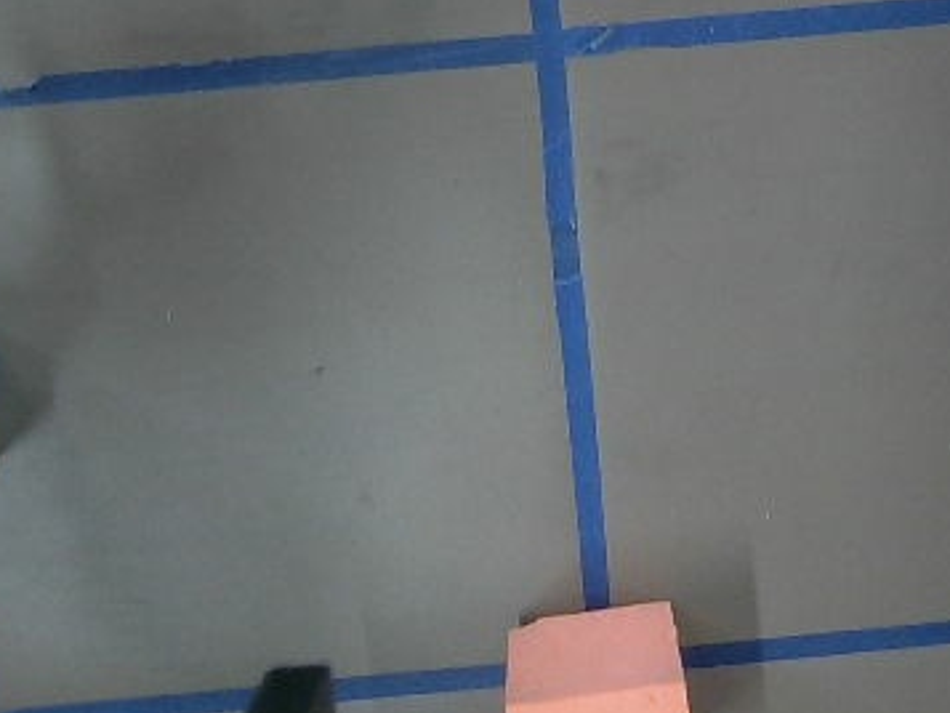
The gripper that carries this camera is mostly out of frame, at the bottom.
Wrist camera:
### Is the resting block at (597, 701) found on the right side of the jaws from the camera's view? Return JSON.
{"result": false}

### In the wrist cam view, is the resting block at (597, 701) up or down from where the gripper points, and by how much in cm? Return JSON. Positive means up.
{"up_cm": -12.3}

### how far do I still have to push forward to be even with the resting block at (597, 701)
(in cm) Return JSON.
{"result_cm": 24.1}

